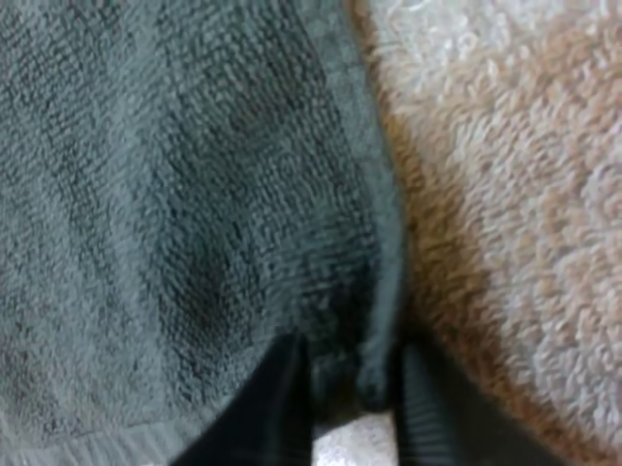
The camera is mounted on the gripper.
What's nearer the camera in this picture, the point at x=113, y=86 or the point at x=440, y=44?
The point at x=440, y=44
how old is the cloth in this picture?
i can't tell its age from a photo.
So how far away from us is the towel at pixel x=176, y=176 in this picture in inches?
5.1 inches
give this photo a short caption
dark gripper fingers at a fabric corner
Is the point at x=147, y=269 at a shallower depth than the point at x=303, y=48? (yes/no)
No
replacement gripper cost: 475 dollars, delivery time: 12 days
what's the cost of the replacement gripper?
the replacement gripper costs 475 dollars.
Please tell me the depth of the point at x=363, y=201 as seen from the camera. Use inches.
4.4 inches
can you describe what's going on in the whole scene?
a close-up shows a grey-green terry cloth with a stitched edge lying next to a fluffy beige or peach fabric. two dark, blurry gripper fingers reach in from the bottom, around the corner of the grey-green cloth.
